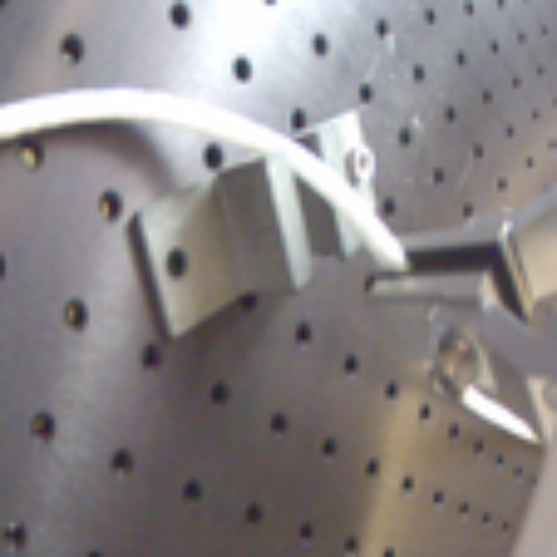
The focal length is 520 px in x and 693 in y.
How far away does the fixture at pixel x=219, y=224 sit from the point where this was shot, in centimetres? 15.6 centimetres
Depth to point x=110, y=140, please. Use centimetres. 13.9 centimetres
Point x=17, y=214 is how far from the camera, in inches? 4.9 inches
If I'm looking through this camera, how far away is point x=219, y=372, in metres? 0.162 metres
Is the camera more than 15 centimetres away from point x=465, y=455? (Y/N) Y
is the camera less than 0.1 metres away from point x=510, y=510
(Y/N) N
